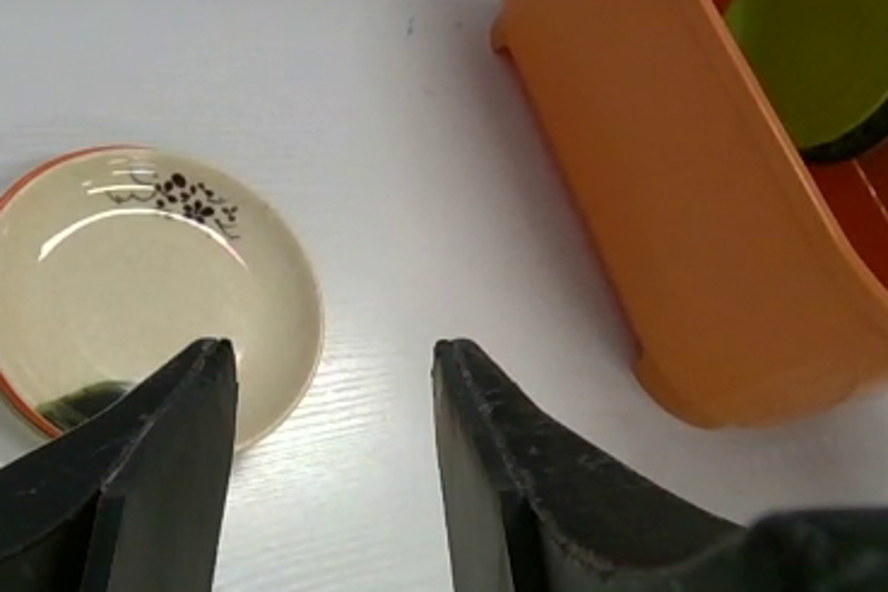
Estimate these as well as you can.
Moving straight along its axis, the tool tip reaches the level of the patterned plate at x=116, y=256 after 19.0 cm.
